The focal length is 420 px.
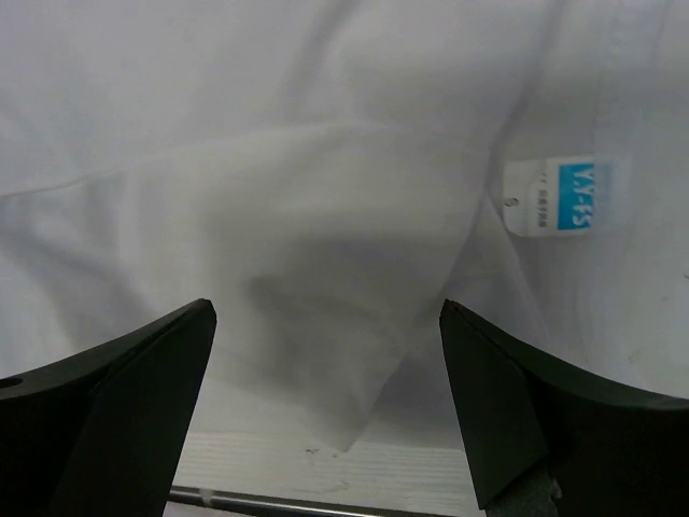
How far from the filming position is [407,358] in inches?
6.97

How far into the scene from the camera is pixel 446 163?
13.6 cm

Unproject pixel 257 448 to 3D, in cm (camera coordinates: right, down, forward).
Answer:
(-4.7, 9.9, 22.6)

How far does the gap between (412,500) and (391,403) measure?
0.07 metres

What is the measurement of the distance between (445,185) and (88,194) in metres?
0.14

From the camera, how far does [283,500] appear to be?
0.24 m

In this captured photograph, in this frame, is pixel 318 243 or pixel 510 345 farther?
pixel 318 243

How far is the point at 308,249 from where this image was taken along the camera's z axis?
161 mm

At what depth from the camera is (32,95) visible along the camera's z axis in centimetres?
15.2

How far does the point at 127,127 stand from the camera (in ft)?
0.50

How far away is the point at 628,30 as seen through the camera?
0.363ft

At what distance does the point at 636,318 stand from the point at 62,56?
0.725 ft

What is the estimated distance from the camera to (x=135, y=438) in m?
0.09

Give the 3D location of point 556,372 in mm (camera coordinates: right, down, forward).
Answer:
(43, 22, 86)

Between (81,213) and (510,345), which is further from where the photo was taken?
(81,213)

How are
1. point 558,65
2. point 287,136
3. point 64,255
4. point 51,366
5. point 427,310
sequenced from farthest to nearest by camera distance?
point 64,255 → point 427,310 → point 287,136 → point 558,65 → point 51,366

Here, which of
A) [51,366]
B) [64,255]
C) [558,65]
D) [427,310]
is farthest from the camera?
[64,255]

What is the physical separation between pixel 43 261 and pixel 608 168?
22.8 centimetres

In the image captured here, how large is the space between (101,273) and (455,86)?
165 millimetres

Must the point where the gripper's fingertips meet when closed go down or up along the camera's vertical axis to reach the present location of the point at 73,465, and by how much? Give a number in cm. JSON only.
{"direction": "down", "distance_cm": 1.8}

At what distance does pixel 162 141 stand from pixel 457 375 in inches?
5.11

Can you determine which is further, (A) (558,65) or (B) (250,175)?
(B) (250,175)

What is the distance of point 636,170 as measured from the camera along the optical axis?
127mm

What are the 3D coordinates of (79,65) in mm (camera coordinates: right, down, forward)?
(-92, -69, 143)

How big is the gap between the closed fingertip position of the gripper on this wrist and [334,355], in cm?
4.2

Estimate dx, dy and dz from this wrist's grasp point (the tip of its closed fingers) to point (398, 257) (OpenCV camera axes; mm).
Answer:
(26, -19, 6)

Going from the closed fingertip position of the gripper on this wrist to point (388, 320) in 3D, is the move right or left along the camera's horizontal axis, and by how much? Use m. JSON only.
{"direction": "right", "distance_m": 0.024}
